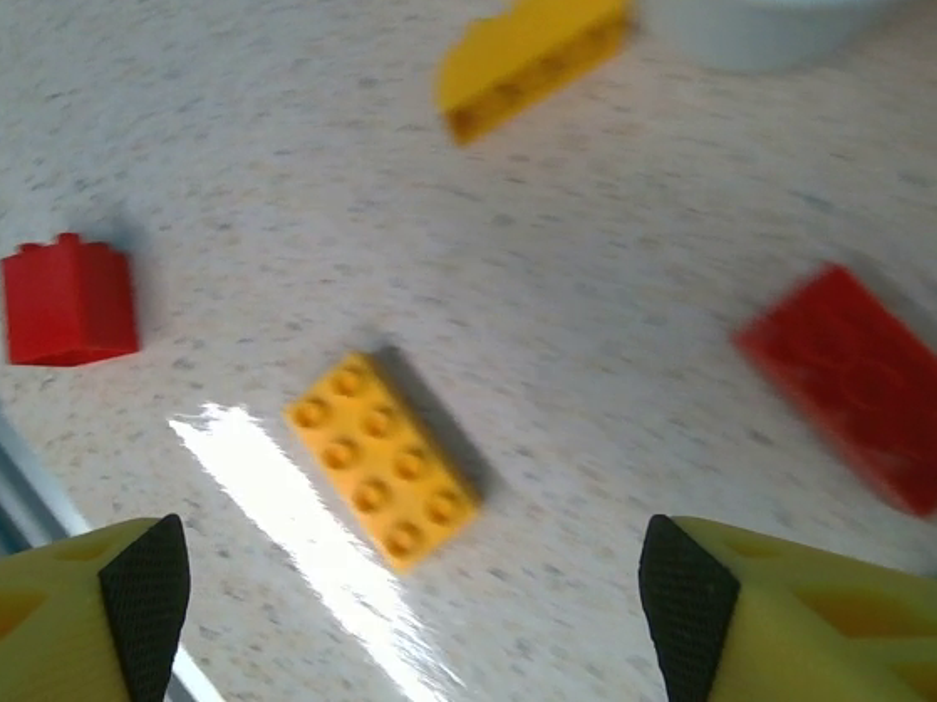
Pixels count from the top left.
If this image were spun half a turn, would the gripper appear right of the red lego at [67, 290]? No.
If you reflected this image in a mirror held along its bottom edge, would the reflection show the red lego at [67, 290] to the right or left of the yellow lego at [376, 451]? Left.
